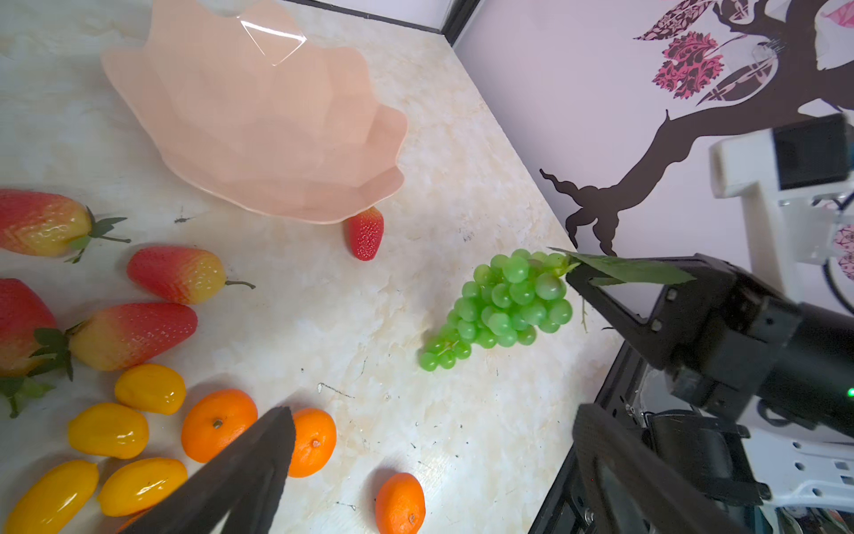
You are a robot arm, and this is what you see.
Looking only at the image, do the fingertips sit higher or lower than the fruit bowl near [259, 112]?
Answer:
The fingertips are lower in the image.
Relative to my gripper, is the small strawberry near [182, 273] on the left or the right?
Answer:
Horizontally, the small strawberry near [182, 273] is offset from the gripper to the left.
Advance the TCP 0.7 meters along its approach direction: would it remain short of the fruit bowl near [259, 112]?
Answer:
No.
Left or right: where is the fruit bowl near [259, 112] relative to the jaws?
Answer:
For alignment with the fruit bowl near [259, 112], the direction of travel is left.
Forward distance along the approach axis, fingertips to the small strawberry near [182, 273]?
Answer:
In the gripper's forward direction, the gap from the tips to the small strawberry near [182, 273] measures 12.3 centimeters.
